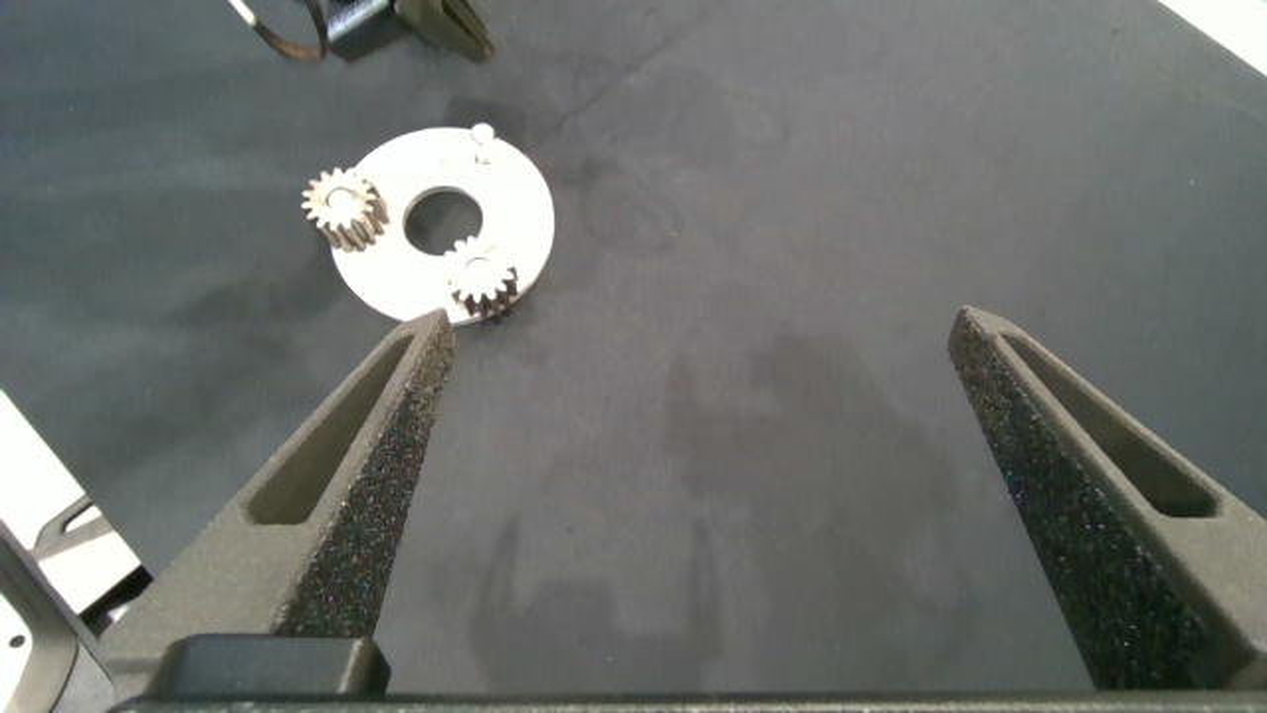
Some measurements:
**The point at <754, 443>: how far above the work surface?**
Approx. 0.0 centimeters

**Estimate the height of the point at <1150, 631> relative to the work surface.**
Approx. 30.0 centimeters

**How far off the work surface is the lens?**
Approx. 37.5 centimeters

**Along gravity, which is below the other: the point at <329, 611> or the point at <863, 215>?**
The point at <863, 215>

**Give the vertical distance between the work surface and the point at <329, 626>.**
Approx. 29.0 centimeters

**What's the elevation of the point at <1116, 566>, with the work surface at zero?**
Approx. 29.6 centimeters

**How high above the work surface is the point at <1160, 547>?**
Approx. 30.4 centimeters

